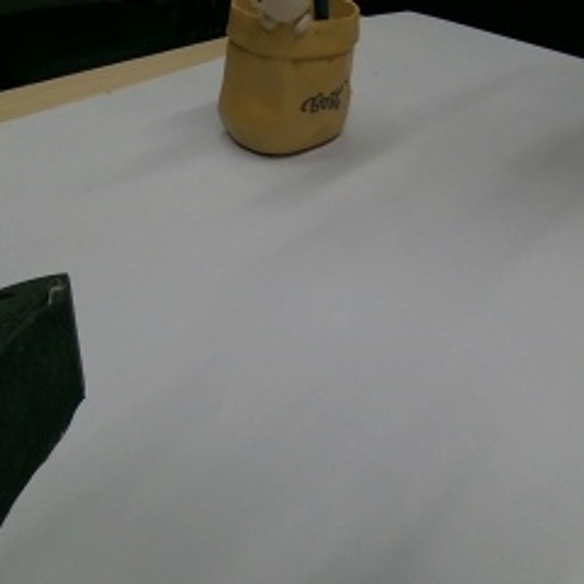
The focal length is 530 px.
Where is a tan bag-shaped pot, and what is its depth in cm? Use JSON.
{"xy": [290, 76], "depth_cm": 29.5}
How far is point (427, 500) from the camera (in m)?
0.167
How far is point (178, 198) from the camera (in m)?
0.286
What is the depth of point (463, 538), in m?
0.158
